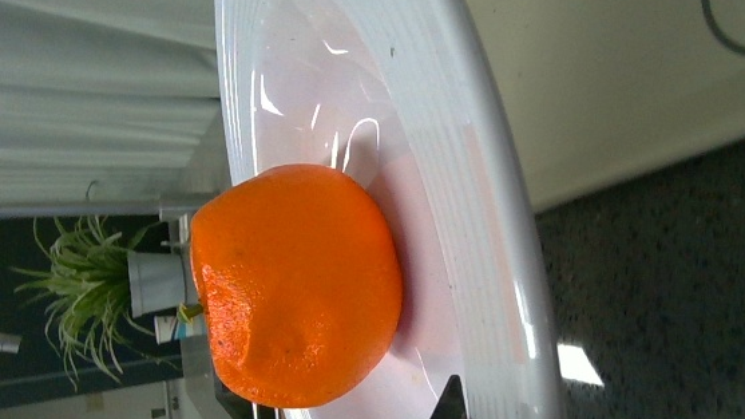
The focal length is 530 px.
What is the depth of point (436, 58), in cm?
6.6
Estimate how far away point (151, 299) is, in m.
1.36
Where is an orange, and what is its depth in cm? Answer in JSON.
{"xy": [296, 263], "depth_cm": 14.1}
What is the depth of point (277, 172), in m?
0.16
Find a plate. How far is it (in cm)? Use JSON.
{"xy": [355, 72], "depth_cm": 14.8}
